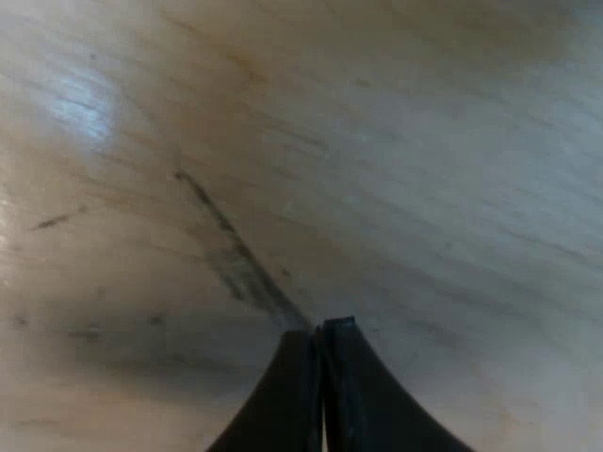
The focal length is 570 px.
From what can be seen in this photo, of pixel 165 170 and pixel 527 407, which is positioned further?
pixel 527 407

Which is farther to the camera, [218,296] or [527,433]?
[527,433]

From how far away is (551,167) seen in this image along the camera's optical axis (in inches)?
6.04

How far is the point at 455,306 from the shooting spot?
15.4 cm

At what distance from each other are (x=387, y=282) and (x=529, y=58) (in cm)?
6.7

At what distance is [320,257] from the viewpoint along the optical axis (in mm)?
142

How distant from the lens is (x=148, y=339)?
0.14 metres

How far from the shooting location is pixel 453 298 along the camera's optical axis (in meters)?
0.15

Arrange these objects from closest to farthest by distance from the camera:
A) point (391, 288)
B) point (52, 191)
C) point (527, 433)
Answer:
point (52, 191), point (391, 288), point (527, 433)

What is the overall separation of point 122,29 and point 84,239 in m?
0.05

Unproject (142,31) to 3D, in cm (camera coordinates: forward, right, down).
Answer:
(12.3, -3.5, -4.3)

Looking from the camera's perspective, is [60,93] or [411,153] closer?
[60,93]

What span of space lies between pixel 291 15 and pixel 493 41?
0.05 meters

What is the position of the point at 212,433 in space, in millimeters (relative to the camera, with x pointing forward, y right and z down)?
(145, -24, 49)

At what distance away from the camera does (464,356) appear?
0.16 metres

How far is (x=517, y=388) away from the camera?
0.17 metres

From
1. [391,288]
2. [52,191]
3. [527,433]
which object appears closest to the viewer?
[52,191]

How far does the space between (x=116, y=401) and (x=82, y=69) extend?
76 mm

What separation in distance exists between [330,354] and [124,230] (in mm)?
58

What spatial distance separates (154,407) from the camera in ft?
0.46

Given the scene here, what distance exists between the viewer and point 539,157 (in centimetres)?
15.2

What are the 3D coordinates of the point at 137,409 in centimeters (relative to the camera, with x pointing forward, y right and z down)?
(13.9, -4.1, 4.1)

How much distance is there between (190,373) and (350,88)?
0.258ft
